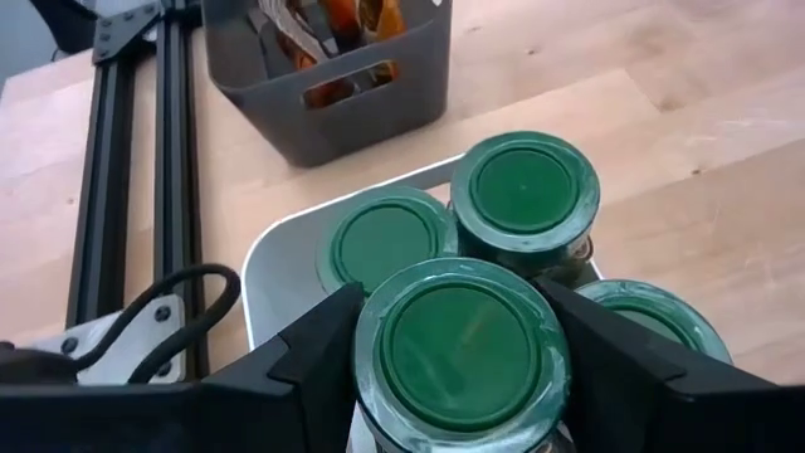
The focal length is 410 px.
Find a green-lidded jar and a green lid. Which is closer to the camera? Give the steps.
Green-lidded jar: at (462, 359), depth ~ 7.9 cm
Green lid: at (523, 186), depth ~ 12.1 cm
Comparison: 7.9 < 12.1
Closer: green-lidded jar
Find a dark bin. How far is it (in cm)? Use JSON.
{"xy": [315, 136], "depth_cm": 25.3}
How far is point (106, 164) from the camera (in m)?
0.292
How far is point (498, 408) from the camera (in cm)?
7.4
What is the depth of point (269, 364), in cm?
6.2
